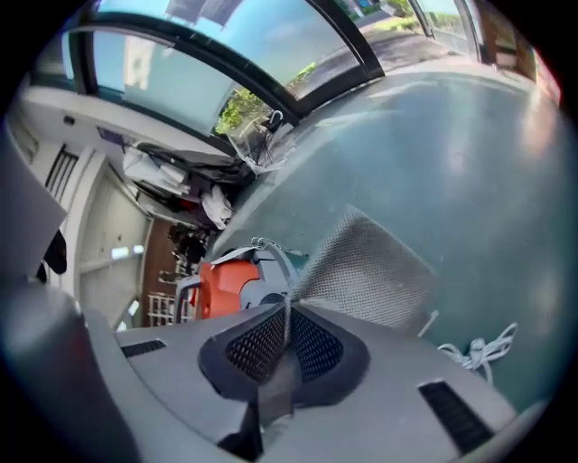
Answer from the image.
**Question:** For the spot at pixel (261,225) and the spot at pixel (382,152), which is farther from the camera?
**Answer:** The spot at pixel (261,225)

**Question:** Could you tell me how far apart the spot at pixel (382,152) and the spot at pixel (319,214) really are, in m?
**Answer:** 0.38 m

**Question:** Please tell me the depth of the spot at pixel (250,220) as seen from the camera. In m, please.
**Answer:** 1.10 m

